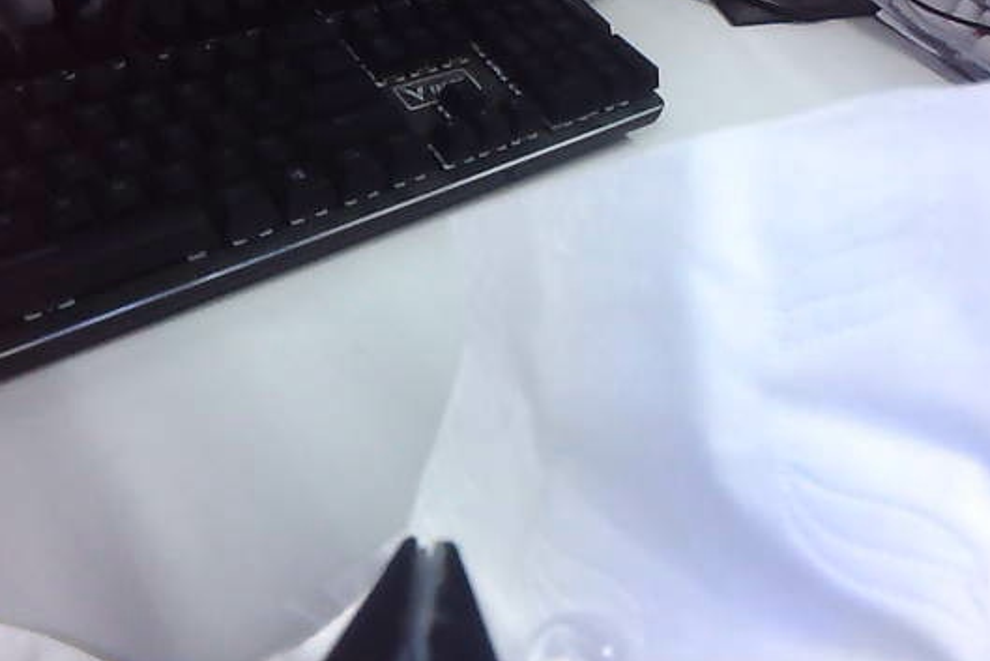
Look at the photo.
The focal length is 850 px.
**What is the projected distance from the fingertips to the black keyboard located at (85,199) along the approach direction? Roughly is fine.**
18 cm

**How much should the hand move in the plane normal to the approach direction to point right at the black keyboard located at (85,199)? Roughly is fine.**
left: 13 cm, down: 5 cm

